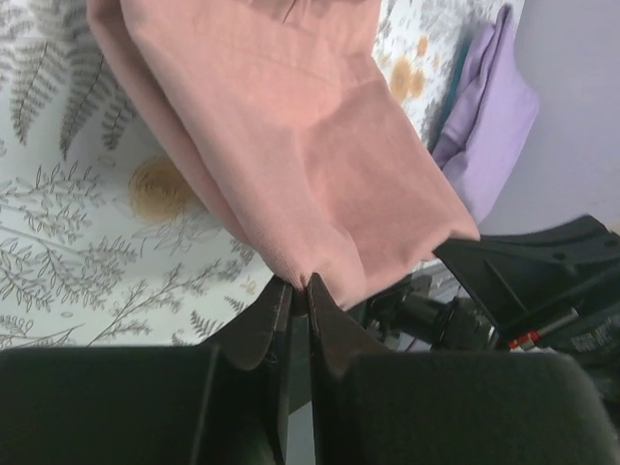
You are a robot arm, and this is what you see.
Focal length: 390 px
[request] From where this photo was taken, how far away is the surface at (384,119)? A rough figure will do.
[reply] 30 centimetres
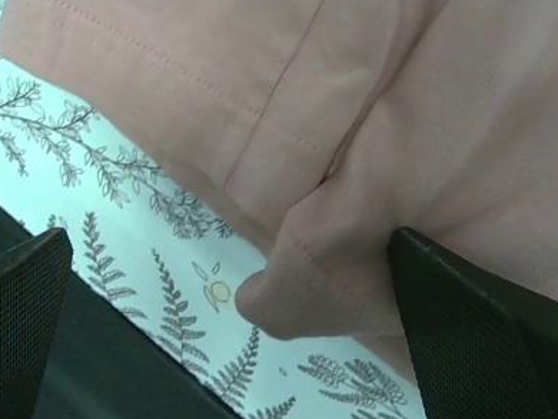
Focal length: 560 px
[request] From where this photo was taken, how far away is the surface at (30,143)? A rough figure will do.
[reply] 20 centimetres
